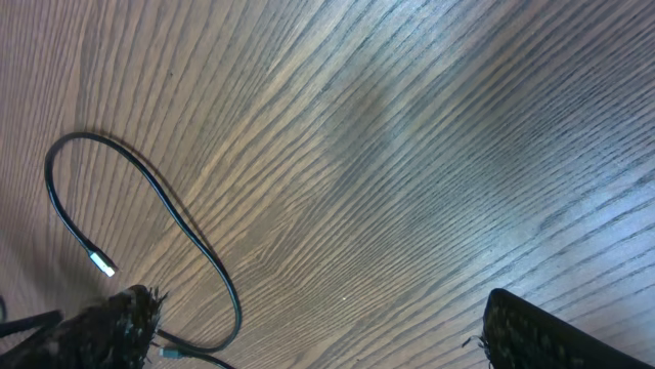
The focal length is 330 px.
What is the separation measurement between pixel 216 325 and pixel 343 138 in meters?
0.238

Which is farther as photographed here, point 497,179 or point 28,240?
point 28,240

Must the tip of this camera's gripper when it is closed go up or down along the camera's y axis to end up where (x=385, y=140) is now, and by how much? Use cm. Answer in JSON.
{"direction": "up", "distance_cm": 5.9}

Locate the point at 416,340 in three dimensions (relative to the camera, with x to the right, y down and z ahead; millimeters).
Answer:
(68, 117, 245)

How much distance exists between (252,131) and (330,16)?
0.085 metres

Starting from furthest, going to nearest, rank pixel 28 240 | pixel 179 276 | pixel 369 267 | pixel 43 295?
pixel 43 295 → pixel 28 240 → pixel 179 276 → pixel 369 267

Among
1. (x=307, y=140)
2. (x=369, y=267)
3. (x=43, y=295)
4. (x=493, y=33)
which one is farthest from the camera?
(x=43, y=295)

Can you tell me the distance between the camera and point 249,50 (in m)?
0.194

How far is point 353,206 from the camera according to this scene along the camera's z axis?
21.5cm

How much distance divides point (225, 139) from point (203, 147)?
2.1 centimetres

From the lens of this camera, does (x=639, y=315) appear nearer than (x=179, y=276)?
Yes

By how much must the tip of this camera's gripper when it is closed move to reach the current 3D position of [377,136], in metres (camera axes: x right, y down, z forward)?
(0.030, -0.061, 0.096)

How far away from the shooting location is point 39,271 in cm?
40.1

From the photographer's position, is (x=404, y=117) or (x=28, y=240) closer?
(x=404, y=117)

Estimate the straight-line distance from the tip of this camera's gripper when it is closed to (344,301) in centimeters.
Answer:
16.8

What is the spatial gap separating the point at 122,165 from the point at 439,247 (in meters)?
0.254

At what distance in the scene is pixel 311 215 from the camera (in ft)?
0.751

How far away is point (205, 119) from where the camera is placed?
0.225 m

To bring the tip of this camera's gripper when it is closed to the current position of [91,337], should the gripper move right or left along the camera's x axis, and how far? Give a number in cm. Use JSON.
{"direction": "left", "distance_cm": 4.8}

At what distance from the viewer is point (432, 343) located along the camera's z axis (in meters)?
0.241

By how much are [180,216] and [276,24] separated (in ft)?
0.573

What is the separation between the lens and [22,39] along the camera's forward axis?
251mm

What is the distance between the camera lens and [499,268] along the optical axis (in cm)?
19.9

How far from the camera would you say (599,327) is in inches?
7.61

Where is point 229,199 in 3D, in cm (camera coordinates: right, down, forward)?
(-7.1, 1.2, 24.8)

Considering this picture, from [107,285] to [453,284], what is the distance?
0.356 m

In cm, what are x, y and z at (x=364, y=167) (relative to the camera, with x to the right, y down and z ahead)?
(2.4, -0.9, 20.1)
